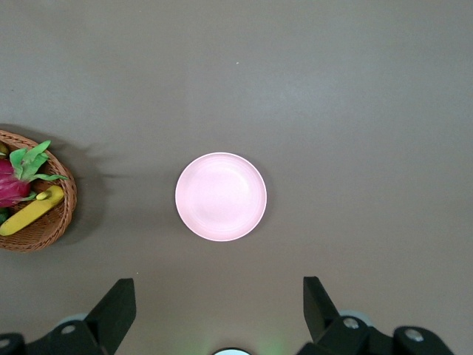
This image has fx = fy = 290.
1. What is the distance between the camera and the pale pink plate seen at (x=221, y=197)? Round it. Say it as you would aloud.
Sixty-three centimetres
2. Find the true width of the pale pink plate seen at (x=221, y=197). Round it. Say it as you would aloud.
Twenty centimetres
